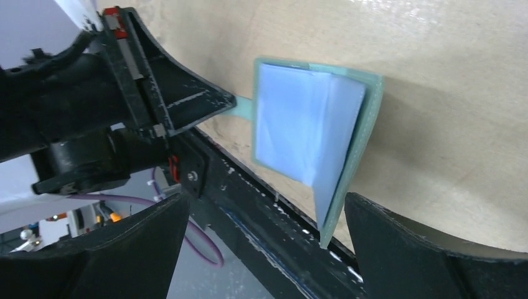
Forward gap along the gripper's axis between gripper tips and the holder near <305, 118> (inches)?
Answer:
Around 3.5 inches forward.
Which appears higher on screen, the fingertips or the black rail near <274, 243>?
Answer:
The fingertips are higher in the picture.
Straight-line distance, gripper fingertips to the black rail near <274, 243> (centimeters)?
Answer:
The gap is 16.2 centimeters.
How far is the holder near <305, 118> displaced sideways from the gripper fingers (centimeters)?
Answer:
Best guess: 3.2 centimeters to the right.
